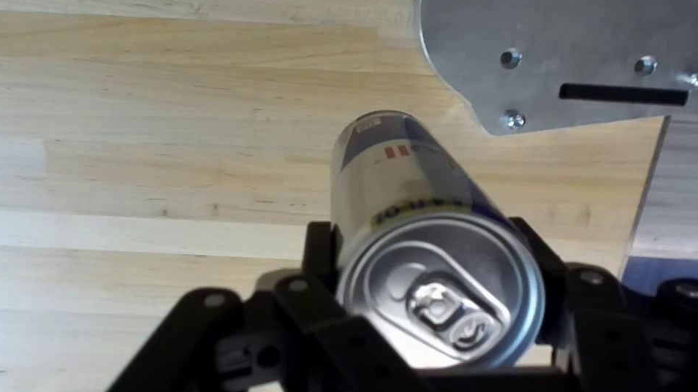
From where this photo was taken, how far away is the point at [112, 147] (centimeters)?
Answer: Approximately 43 cm
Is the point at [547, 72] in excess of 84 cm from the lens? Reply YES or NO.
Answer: NO
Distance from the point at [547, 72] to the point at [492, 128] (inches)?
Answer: Approximately 2 in
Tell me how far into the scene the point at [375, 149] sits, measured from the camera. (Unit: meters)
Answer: Approximately 0.20 m
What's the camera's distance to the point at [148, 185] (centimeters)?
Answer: Approximately 44 cm
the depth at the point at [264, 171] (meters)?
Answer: Approximately 0.44 m
